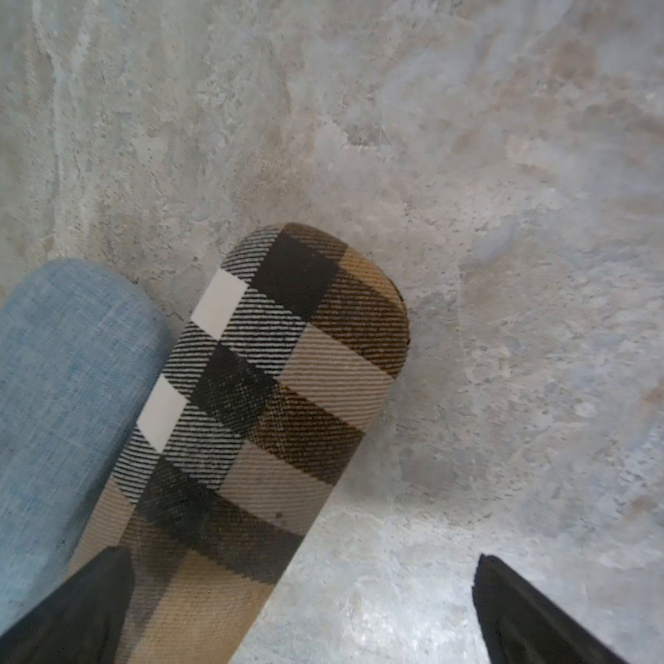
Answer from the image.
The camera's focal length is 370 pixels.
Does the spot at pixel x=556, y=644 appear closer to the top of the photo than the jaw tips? No.
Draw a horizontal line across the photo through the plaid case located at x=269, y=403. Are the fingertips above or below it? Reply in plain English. The fingertips appear below the plaid case located at x=269, y=403 in the photo.
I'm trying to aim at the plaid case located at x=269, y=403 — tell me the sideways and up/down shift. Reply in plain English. Aligning the claw with the plaid case located at x=269, y=403 in the gripper frame takes 1.0 centimetres to the left and 3.2 centimetres up.
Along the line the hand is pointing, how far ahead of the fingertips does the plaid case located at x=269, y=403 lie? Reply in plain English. The gripper's remaining advance to be level with the plaid case located at x=269, y=403 is 1.8 centimetres.
